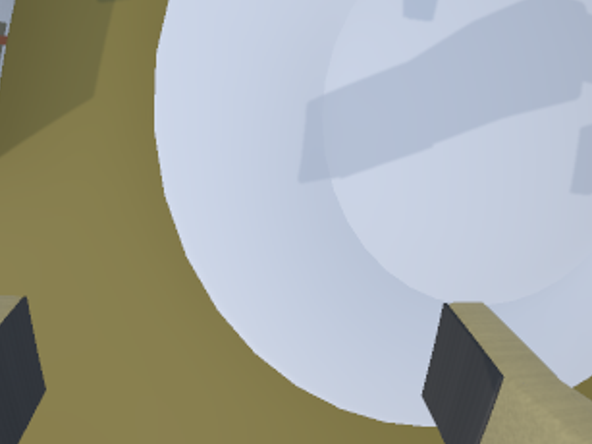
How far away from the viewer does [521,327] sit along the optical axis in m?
0.189

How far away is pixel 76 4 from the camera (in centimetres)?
13.9

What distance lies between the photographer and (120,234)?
165mm

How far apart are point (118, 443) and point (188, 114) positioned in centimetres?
14.9

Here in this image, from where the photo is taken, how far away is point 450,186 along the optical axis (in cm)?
17.0

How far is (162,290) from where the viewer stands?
0.567ft

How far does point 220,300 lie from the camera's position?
159mm

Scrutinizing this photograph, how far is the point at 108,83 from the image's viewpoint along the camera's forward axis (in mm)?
149

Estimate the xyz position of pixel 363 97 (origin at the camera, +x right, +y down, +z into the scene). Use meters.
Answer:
(0.023, -0.041, 0.157)

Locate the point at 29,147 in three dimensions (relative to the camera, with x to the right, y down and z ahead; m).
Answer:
(-0.092, -0.028, 0.151)

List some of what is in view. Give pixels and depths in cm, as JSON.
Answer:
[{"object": "plate", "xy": [436, 128], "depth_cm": 16.4}]

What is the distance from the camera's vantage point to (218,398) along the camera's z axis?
0.624ft
